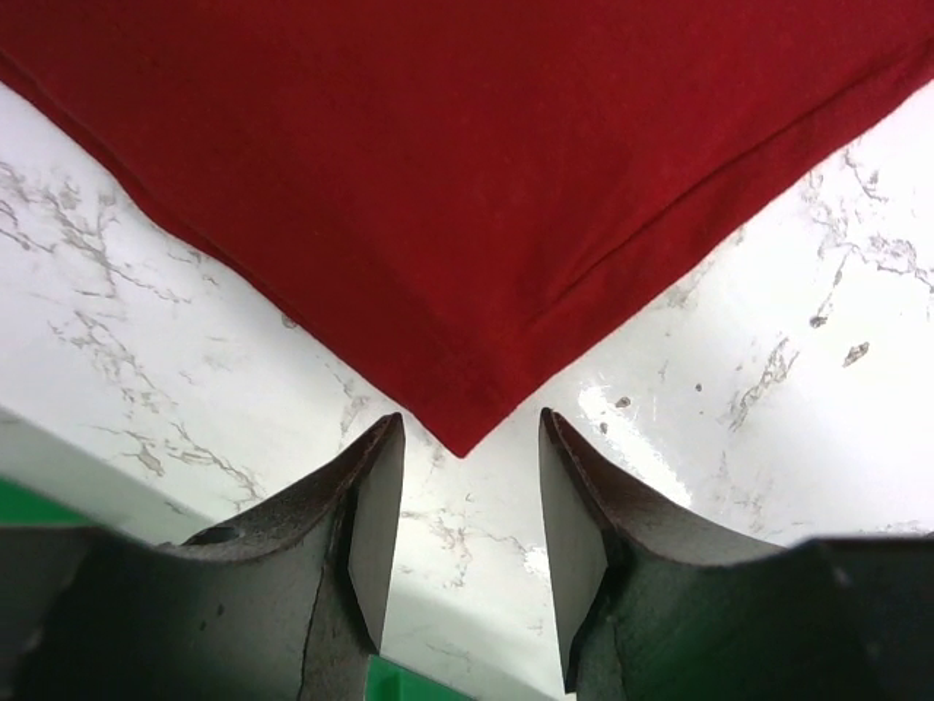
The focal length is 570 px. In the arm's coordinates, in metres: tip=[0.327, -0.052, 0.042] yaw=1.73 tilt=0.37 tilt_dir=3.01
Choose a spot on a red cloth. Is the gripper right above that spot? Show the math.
Red cloth: pixel (458, 186)
Where the gripper would land: (458, 364)
Gap right in the image ≈ 0.001 m
Gap up in the image ≈ 0.055 m
Image right, in the arm's axes = (cos(yaw), sin(yaw)) = (cos(1.73), sin(1.73)) = (-0.159, 0.987)
Image up, in the arm's axes = (-sin(yaw), cos(yaw)) = (-0.987, -0.159)
Move = gap right × image right + gap up × image up = 0.001 × (-0.159, 0.987) + 0.055 × (-0.987, -0.159) = (-0.054, -0.008) m
Target = tip + move = (0.327, -0.052) + (-0.054, -0.008) = (0.273, -0.060) m
Distance to move = √((-0.054)² + (-0.008)²) = 0.055 m
Lined up (within 0.02 m)? 0.055 ≥ 0.02, so no
